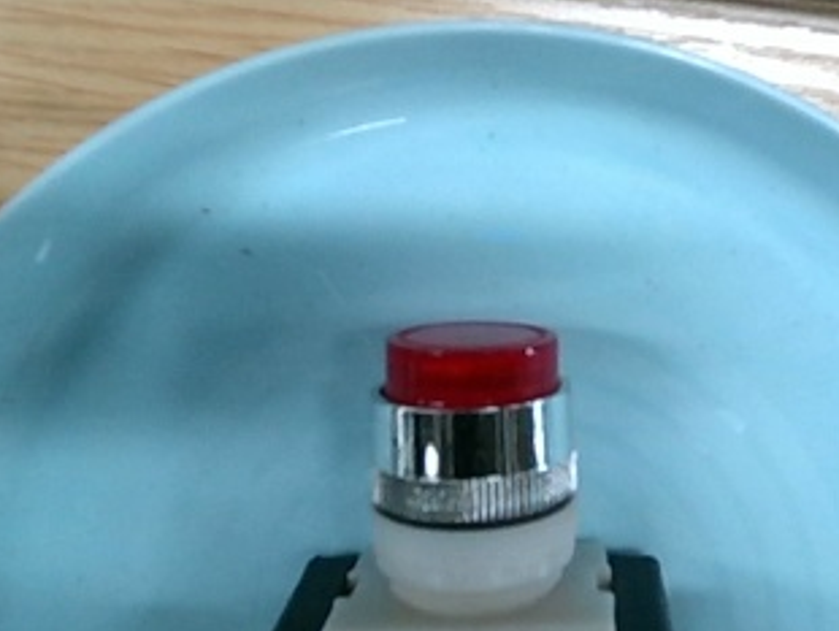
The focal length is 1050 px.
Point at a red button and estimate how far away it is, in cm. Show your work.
Pixel: (447, 364)
Endpoints: (388, 365), (556, 365)
Span in pixels = 556 - 388 = 168 px
Actual span: about 2.3 cm
Distance = focal length * actual span / span in pixels = 1050 * 2.3 / 168 = 14.4 cm
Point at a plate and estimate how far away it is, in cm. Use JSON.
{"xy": [112, 437], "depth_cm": 16.1}
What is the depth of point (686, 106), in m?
0.152
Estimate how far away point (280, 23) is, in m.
0.160
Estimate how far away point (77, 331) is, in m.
0.157
